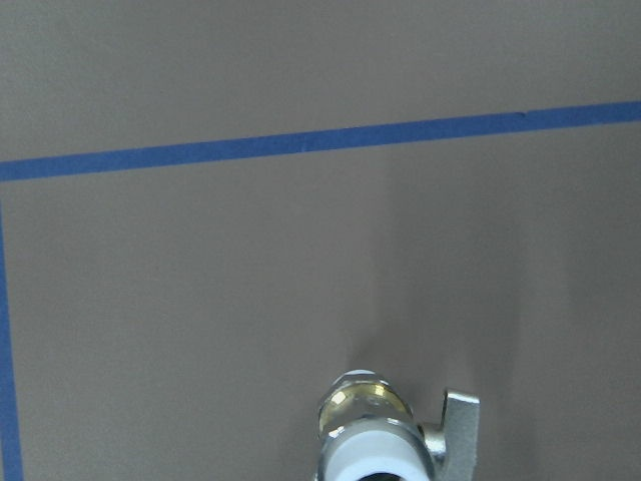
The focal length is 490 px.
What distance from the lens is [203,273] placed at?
0.248 meters

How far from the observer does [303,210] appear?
24.8cm

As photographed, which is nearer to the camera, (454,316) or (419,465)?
(419,465)

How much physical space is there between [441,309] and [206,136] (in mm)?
148

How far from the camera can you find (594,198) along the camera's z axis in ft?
0.812

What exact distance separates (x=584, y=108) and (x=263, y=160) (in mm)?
165

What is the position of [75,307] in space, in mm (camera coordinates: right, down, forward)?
(-146, 34, 248)

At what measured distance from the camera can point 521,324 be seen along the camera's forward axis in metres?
0.247

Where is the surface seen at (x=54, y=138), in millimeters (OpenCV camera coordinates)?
(-158, -52, 249)

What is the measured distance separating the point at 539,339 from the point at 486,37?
0.156 metres

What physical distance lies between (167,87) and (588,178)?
0.719 ft

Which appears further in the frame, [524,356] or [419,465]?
[524,356]

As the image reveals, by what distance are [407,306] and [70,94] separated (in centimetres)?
20.3

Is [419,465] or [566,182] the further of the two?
[566,182]

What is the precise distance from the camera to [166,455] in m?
0.247

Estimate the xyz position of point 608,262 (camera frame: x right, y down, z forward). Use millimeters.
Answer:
(125, 11, 247)

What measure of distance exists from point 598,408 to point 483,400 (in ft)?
0.192

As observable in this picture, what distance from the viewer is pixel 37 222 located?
0.249 m

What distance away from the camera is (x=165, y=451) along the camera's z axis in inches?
9.72

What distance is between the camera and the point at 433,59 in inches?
9.80

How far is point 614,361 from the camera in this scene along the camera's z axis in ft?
0.808
